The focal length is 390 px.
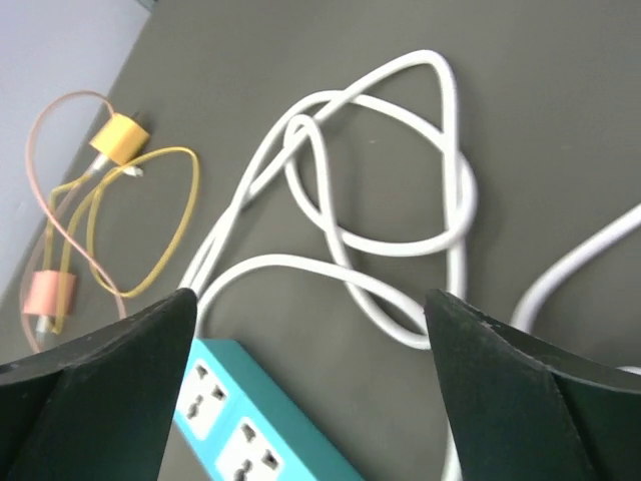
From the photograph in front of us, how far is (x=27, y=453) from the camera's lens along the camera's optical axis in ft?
0.204

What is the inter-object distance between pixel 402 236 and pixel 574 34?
133 mm

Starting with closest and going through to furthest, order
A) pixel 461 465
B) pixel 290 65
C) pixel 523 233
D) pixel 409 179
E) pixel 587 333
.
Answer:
pixel 461 465, pixel 587 333, pixel 523 233, pixel 409 179, pixel 290 65

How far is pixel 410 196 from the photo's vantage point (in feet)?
0.727

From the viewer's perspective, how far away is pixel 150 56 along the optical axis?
445mm

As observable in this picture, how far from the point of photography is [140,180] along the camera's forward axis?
385 millimetres

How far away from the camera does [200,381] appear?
0.230 metres

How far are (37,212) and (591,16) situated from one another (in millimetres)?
632

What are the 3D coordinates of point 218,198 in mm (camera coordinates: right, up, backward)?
(-81, 36, -312)

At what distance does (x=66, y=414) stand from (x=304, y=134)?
8.83 inches

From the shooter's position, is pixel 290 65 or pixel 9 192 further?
pixel 9 192

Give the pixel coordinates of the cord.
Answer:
[308,265]

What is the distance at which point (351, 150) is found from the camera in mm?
253

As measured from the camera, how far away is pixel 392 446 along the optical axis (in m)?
0.192

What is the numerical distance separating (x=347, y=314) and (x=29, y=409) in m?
0.175

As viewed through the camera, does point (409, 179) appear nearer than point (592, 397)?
No

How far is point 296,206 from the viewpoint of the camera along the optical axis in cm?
26.6

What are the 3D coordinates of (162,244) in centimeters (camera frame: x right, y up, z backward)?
(-13.6, 0.0, -33.7)
